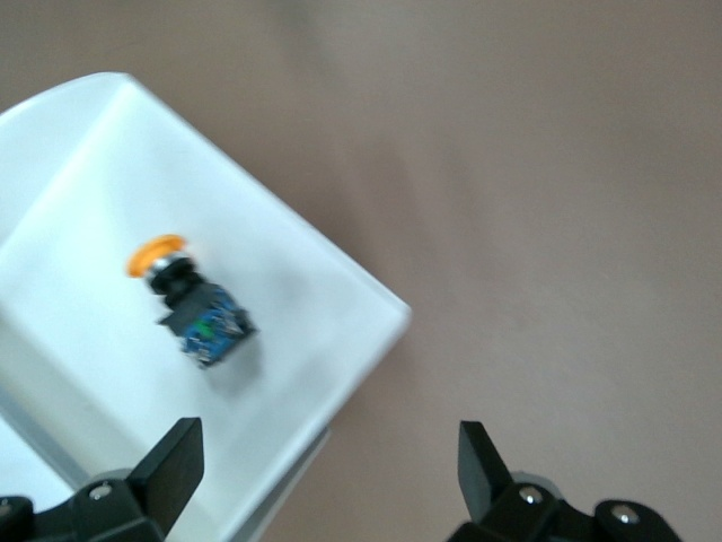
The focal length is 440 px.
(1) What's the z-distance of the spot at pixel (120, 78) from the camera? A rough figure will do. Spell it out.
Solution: Twenty-nine centimetres
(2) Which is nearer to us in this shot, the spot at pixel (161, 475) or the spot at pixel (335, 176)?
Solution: The spot at pixel (161, 475)
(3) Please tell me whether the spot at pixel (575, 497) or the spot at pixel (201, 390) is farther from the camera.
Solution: The spot at pixel (575, 497)
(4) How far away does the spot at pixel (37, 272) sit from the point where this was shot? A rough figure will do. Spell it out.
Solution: Thirty-one centimetres
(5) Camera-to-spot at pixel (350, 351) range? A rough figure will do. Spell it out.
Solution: Twenty-seven centimetres
